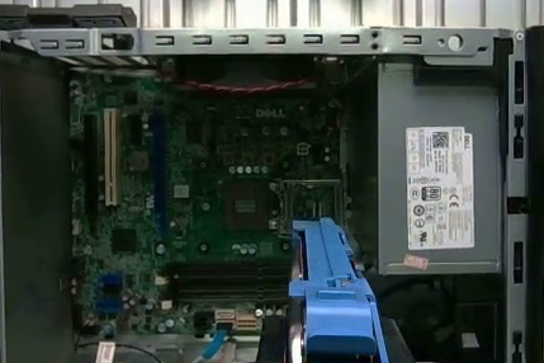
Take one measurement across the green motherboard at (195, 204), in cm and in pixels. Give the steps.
Actual size ≈ 24.5 cm
Edge pixels: (72, 204), (344, 204)
Size in pixels = 344 − 72 = 272 px
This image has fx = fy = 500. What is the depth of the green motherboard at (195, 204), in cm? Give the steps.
Distance = focal length × actual size / size in pixels = 500 × 24.5 / 272 = 45.0 cm
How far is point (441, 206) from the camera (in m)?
0.319
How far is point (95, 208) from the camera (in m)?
0.450
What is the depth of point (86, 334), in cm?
45.4
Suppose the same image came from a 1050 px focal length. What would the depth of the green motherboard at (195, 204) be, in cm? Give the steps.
Distance = focal length × actual size / size in pixels = 1050 × 24.5 / 272 = 94.6 cm
